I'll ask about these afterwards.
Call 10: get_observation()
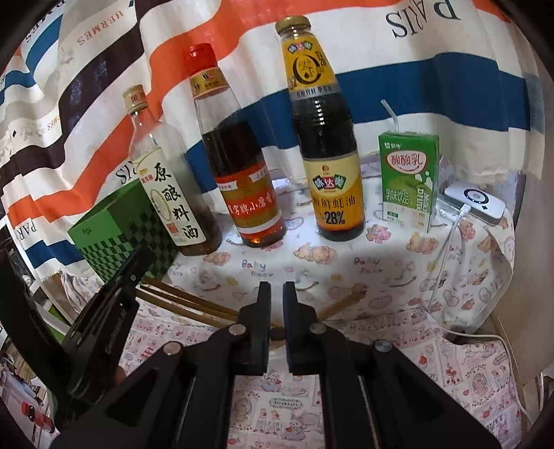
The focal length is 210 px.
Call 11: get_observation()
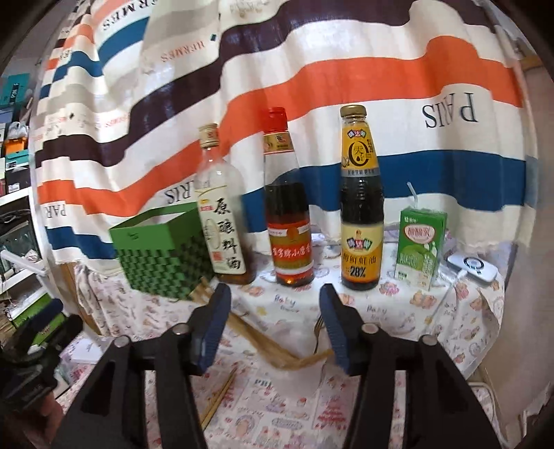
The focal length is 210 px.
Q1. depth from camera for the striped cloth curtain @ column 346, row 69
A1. 19.9 cm.

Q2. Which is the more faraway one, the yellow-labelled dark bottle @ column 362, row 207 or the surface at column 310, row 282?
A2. The surface at column 310, row 282.

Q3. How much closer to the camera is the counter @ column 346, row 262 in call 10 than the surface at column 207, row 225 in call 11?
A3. 8.4 cm.

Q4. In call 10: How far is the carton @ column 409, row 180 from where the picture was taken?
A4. 18.9 cm.

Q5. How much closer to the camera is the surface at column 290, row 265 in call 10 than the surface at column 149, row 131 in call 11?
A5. 4.6 cm.

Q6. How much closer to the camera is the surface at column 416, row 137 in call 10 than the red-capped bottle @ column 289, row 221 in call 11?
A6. 11.9 cm.

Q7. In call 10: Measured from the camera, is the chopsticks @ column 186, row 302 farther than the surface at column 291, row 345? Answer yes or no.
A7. Yes.

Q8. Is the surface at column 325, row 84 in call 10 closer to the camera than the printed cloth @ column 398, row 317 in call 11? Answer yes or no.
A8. Yes.

